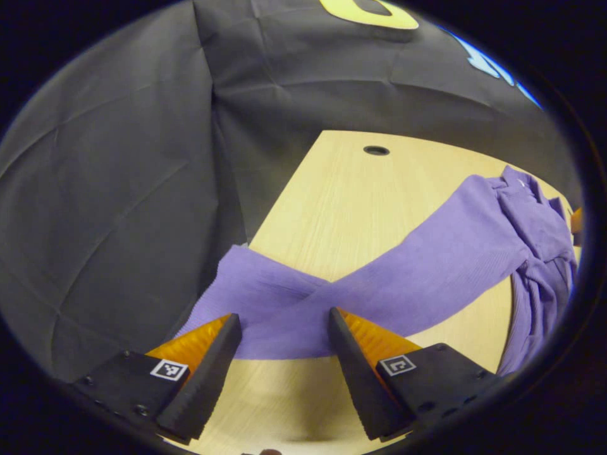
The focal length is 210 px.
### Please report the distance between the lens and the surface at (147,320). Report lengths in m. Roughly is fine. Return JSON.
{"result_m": 0.44}

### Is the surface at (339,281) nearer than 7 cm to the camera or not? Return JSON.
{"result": false}

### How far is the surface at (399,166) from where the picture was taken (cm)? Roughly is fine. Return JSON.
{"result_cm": 35}

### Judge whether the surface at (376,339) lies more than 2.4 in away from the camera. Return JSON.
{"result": true}

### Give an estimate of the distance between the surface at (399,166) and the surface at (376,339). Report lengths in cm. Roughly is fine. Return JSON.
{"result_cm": 35}

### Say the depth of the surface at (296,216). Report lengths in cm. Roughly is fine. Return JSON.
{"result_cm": 25}

